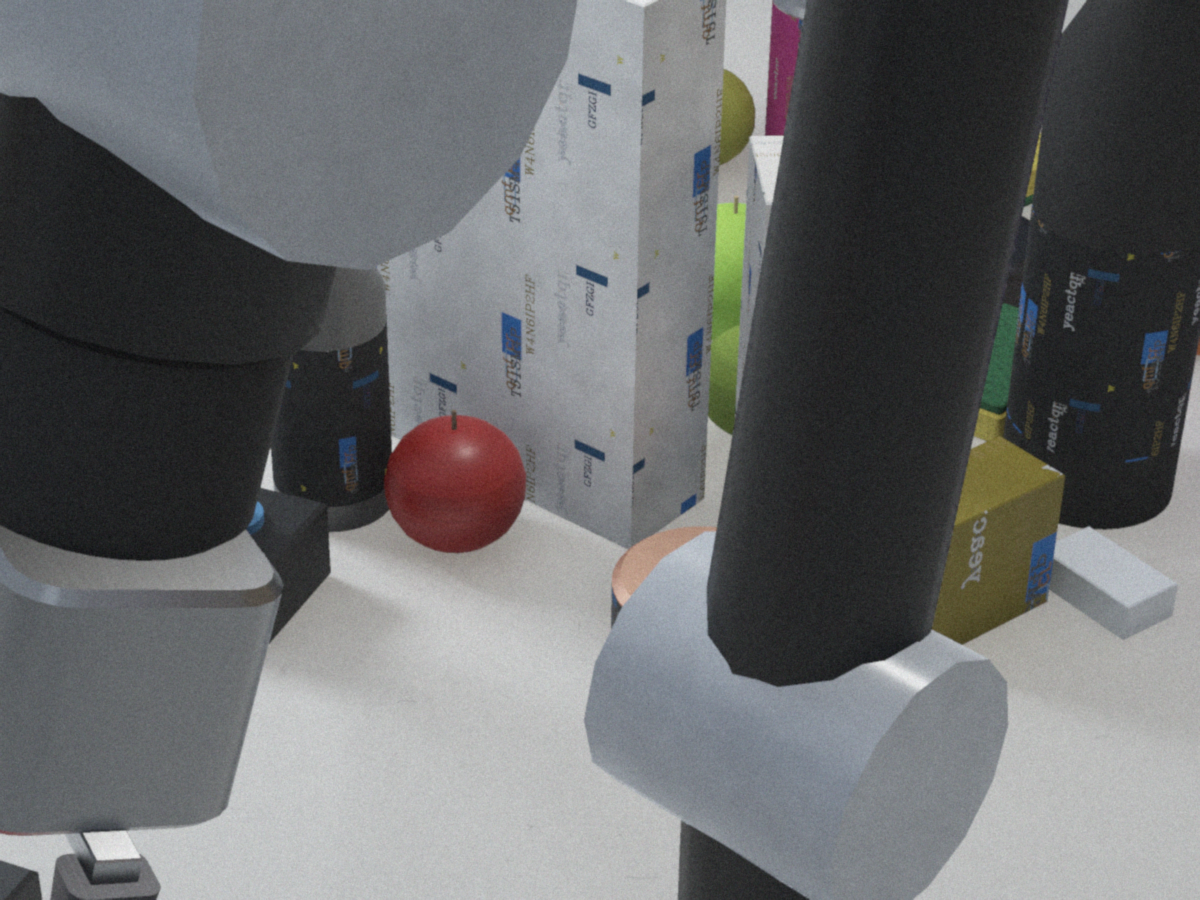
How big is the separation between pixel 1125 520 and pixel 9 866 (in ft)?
1.877

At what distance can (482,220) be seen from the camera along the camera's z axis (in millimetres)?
1149

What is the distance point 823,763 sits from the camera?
728 millimetres

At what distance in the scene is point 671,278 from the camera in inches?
44.10

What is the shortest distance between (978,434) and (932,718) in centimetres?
54.1

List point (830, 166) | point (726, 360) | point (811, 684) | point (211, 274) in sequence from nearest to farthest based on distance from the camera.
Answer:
point (211, 274) < point (830, 166) < point (811, 684) < point (726, 360)

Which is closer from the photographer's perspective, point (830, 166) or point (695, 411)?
point (830, 166)

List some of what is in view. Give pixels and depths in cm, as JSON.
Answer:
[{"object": "block", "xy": [1110, 584], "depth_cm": 112.9}]

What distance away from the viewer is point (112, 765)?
47.5cm

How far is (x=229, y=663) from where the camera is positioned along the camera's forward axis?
47.7 centimetres

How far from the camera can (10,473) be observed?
46.2 cm

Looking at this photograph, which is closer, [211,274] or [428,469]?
[211,274]

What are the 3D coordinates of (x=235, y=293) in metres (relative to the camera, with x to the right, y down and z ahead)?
(-0.068, -0.029, 0.448)

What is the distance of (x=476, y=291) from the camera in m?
1.173

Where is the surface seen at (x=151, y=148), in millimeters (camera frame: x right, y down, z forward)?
(-77, -52, 415)

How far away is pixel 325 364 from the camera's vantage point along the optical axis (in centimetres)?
113.9

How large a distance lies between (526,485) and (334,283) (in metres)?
0.155

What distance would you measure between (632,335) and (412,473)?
125 millimetres
